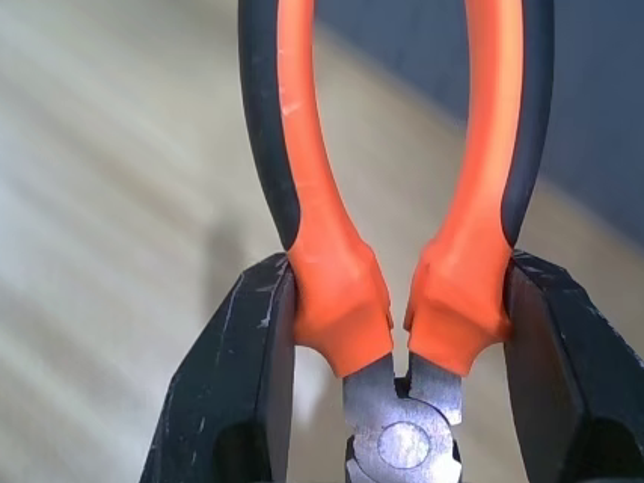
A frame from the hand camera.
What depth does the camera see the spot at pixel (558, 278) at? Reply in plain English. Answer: Estimated at 10.1 cm.
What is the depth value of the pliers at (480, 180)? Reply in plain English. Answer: It's 10.6 cm away.
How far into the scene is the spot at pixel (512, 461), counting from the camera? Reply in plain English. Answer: Estimated at 21.2 cm.
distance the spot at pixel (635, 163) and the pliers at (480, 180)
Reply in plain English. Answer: The distance is about 16.3 cm.
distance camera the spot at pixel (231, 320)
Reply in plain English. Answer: Approximately 9.6 cm.
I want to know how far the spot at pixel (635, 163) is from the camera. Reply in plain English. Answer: Its depth is about 23.5 cm.
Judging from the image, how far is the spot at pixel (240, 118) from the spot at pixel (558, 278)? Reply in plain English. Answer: The distance is about 18.8 cm.
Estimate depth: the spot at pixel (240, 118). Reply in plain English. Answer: Looks like 26.3 cm.
